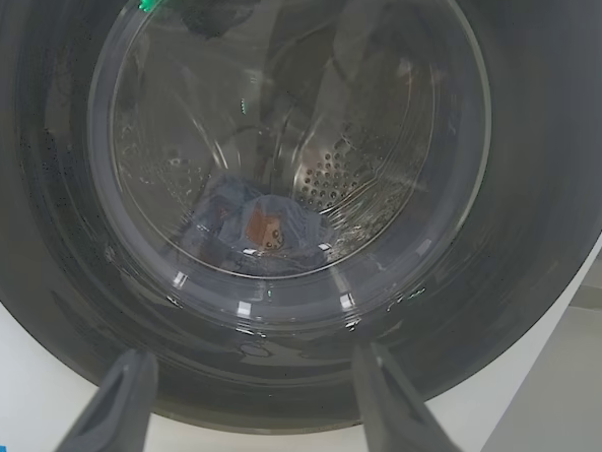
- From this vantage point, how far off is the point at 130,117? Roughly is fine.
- 14 inches
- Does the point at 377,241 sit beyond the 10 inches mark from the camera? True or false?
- true
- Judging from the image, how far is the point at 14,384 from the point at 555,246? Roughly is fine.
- 19 inches
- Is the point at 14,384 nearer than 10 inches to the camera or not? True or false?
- false
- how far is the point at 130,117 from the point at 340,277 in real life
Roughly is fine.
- 9 inches
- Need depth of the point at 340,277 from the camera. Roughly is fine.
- 18 inches
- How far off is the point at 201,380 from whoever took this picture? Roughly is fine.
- 16 inches
